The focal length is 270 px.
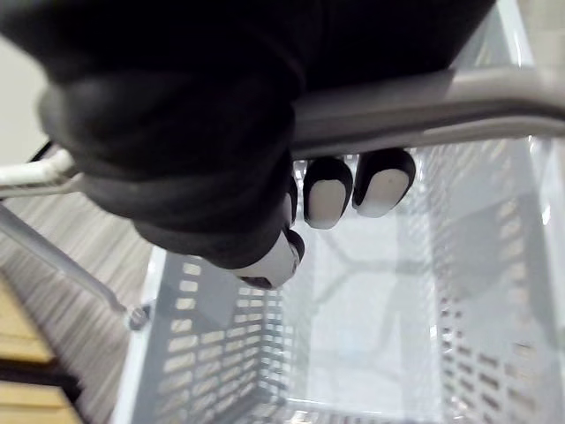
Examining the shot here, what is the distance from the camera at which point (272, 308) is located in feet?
1.192

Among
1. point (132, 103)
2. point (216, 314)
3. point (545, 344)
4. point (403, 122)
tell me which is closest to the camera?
point (132, 103)

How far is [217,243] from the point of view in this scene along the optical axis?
0.219ft

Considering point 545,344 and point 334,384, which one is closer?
point 545,344

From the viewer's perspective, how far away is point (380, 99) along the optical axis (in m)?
0.062

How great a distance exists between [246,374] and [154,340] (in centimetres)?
15.9

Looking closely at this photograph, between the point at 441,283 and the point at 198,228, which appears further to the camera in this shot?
the point at 441,283

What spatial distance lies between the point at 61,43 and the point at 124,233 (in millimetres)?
1021

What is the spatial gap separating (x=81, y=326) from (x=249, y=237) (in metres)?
1.014

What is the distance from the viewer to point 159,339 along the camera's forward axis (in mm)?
193

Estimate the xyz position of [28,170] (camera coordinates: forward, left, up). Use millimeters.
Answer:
(100, 93, 20)

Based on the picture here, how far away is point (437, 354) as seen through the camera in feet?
0.949

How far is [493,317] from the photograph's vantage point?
0.626ft

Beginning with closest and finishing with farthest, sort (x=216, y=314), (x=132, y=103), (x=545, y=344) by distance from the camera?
(x=132, y=103) < (x=545, y=344) < (x=216, y=314)

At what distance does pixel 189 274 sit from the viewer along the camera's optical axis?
22.8 cm

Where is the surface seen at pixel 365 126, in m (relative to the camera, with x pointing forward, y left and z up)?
(0.065, -0.022, 0.023)

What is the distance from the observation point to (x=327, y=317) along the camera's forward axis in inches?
13.44

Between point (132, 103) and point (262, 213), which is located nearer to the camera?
point (132, 103)

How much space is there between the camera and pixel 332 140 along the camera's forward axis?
6.9 centimetres

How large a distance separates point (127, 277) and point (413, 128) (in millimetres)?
922

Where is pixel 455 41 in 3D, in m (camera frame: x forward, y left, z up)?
(0.055, -0.038, 0.038)

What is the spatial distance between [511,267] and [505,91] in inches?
6.35

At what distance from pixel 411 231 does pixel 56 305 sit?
1.126 metres
